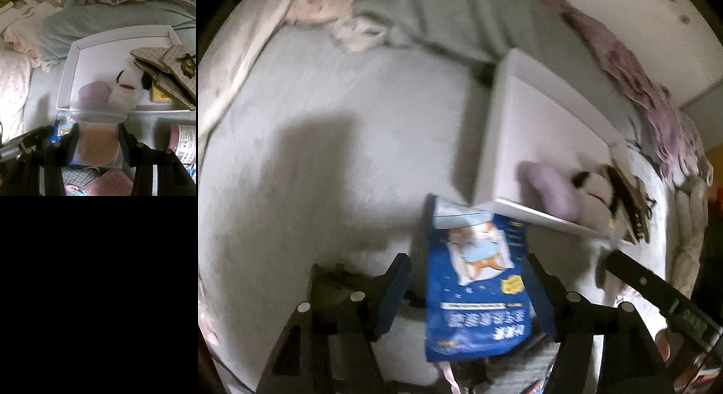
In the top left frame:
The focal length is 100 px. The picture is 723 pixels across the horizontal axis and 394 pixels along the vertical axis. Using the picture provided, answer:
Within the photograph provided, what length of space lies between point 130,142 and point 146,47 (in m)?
0.14

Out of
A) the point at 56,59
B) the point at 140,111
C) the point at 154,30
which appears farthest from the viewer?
the point at 56,59

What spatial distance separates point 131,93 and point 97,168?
0.14 meters

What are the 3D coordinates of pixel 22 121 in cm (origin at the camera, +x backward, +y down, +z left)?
(-38.7, 11.4, 38.4)

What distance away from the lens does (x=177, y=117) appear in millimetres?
124

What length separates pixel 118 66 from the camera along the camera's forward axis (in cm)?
20.8

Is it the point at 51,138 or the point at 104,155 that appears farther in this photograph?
the point at 51,138

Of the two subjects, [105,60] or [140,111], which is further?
[105,60]

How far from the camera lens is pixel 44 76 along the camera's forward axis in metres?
0.40

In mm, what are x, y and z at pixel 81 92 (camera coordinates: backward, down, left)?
(-199, -11, 34)

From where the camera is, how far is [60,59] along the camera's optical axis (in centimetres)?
35.3

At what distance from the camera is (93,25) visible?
0.735ft

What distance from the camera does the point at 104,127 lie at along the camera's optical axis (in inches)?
4.28

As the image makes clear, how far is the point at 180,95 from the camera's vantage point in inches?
4.03

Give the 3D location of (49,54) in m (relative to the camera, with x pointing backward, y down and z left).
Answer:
(-0.324, -0.170, 0.185)

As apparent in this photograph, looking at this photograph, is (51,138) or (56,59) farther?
(56,59)

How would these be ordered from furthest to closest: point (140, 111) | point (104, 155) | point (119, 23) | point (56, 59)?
point (56, 59)
point (119, 23)
point (140, 111)
point (104, 155)

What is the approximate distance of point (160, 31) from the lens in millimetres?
164

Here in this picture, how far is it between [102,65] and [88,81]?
51 mm

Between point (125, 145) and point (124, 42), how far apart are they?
0.23 meters

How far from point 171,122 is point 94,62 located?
0.22 m

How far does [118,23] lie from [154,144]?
27.8cm

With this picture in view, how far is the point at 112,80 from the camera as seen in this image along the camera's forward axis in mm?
205
